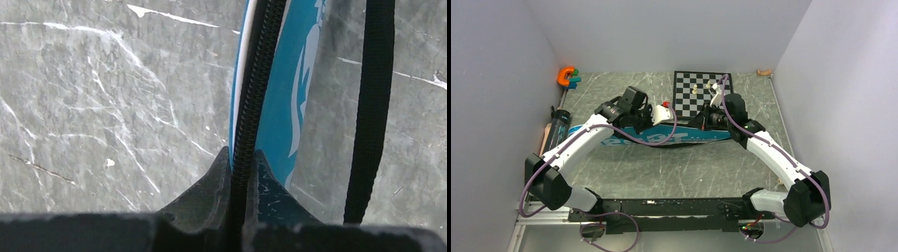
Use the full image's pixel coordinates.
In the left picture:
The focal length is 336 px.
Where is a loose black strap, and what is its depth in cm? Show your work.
Position in the image: (375, 83)
Opposite edges: (361, 74), (391, 77)
Apparent size = sqrt((391 - 361)**2 + (77 - 74)**2) = 30 px
Physical size ~ 2.5 cm
Depth = focal length * physical size / apparent size = 336 * 2.5 / 30 = 28.0 cm
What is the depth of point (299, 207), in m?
0.08
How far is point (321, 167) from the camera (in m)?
0.32
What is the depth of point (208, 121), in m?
0.34
